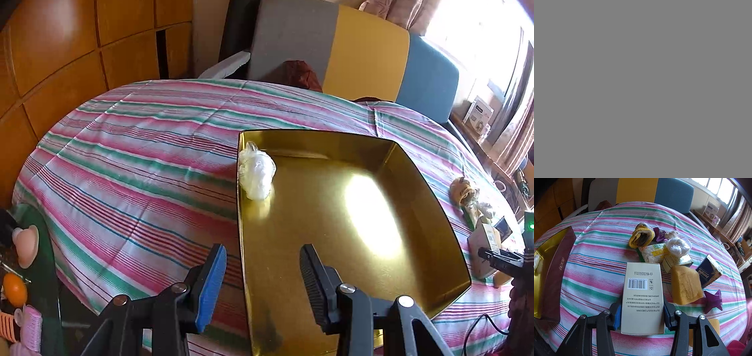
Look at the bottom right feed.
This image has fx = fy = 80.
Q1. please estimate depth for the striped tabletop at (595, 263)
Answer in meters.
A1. 0.170 meters.

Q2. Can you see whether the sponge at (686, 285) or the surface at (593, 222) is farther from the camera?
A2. The surface at (593, 222).

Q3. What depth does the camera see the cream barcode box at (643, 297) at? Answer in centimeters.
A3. 9.8 centimeters.

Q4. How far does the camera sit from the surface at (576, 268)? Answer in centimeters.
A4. 15.4 centimeters.

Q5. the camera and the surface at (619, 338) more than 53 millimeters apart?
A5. Yes.

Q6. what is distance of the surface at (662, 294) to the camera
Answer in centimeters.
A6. 9.9 centimeters.

